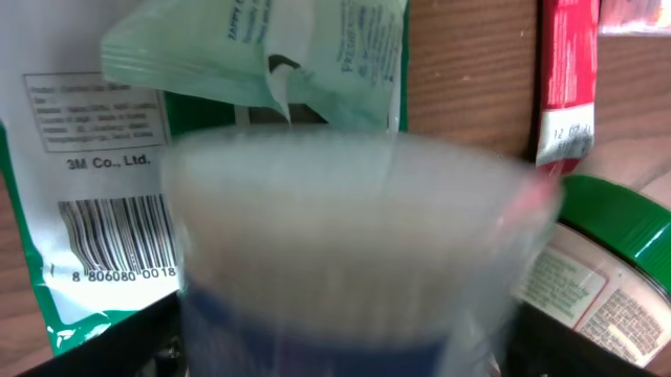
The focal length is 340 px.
Q1. Which lies at a shorter distance from the camera: the spot at pixel [549, 282] or the spot at pixel [196, 47]?
A. the spot at pixel [549, 282]
B. the spot at pixel [196, 47]
A1. B. the spot at pixel [196, 47]

Q2. Using depth, how far is the spot at pixel [546, 338] from the spot at pixel [543, 133]?
A. 10.7cm
B. 19.4cm
A2. A. 10.7cm

Q3. Estimate the true distance between the spot at pixel [14, 154] and the spot at pixel [196, 47].
A. 15.7cm
B. 3.4cm
C. 7.3cm
A3. C. 7.3cm

Q4. what depth is the spot at pixel [337, 116] at
A. 23.7cm
B. 50.5cm
C. 11.1cm
A4. C. 11.1cm

Q5. Camera-wise, the spot at pixel [14, 154] or the spot at pixel [543, 133], which is closer?
A. the spot at pixel [543, 133]
B. the spot at pixel [14, 154]
A5. B. the spot at pixel [14, 154]

Q6. Camera-to-spot at pixel [43, 196] range?
A. 10.7cm
B. 4.8cm
C. 7.2cm
A6. A. 10.7cm

Q7. Give me the range from the camera to the spot at pixel [546, 338].
A. 3.3cm
B. 7.0cm
A7. B. 7.0cm

